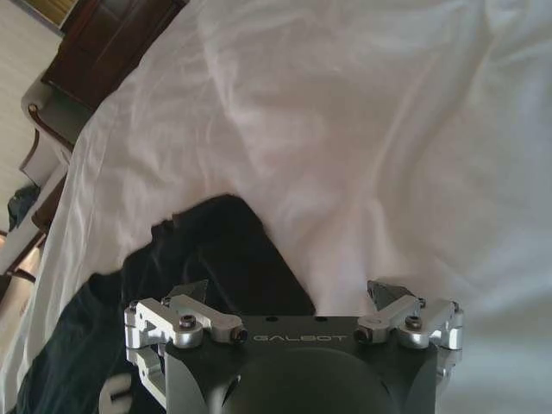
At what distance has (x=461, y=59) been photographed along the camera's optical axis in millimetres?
253

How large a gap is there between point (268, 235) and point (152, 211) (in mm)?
264

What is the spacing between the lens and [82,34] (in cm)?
243.9

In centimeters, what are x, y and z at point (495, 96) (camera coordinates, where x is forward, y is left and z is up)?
(21.5, -14.3, 7.2)

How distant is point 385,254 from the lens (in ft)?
0.716

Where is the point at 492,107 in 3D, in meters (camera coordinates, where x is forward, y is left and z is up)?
(0.213, -0.140, 0.065)

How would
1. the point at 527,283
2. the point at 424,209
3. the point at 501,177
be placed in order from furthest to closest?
1. the point at 424,209
2. the point at 501,177
3. the point at 527,283

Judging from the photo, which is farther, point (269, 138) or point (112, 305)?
point (112, 305)

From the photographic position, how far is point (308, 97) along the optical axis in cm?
37.5

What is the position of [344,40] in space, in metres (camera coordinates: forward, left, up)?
(0.377, -0.080, 0.189)

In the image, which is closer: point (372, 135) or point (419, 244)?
point (419, 244)

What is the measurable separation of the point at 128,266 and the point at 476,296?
0.428 m

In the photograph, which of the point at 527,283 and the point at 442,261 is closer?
the point at 527,283

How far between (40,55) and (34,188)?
137.9cm

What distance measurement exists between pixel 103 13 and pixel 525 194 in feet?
9.620

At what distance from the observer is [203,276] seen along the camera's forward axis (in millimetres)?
325

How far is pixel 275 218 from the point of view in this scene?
330 millimetres

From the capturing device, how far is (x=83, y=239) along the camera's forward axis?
0.680m

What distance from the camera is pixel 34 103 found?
7.960 feet

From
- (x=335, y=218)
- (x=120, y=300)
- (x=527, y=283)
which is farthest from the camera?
(x=120, y=300)

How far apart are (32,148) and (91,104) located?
109.2 centimetres

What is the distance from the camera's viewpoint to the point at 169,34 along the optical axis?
1.085 m

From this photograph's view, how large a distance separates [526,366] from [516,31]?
21.7 cm
